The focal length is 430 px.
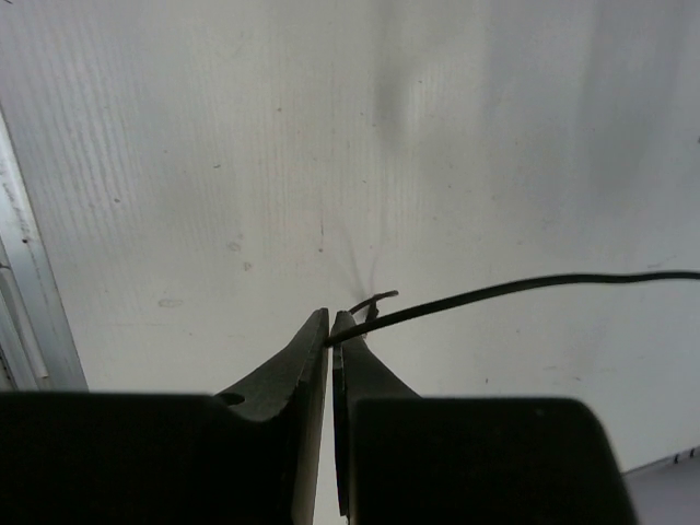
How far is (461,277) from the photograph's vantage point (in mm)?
325

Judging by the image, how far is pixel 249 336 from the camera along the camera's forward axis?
11.39 inches

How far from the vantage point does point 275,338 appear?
296 mm

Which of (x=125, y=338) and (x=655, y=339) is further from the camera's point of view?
(x=655, y=339)

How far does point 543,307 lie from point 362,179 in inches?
7.98

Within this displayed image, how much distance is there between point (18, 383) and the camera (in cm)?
25.4

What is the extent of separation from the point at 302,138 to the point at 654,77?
10.50 inches

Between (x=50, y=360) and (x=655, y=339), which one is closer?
(x=50, y=360)

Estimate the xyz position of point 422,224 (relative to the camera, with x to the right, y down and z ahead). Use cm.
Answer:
(5.0, -3.1, 29.8)

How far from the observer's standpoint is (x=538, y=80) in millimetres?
284

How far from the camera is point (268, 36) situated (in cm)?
22.7

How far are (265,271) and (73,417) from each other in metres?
0.245

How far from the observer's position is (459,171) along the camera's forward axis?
29.1 cm

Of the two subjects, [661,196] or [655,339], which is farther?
[655,339]

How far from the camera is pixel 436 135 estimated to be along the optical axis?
0.277 metres

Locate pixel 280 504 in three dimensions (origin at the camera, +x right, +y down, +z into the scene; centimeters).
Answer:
(-1.1, 3.7, 6.7)

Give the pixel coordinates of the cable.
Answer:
[525, 287]

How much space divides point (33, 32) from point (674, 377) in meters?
0.618
